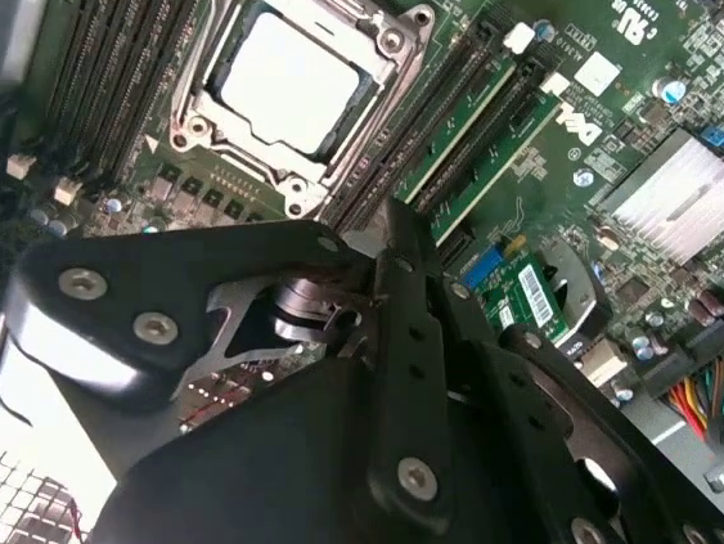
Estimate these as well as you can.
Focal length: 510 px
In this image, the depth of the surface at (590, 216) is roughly 22 centimetres.
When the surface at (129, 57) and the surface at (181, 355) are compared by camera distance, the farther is the surface at (129, 57).
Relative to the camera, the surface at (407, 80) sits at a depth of 19 centimetres.
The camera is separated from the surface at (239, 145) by 21 centimetres.
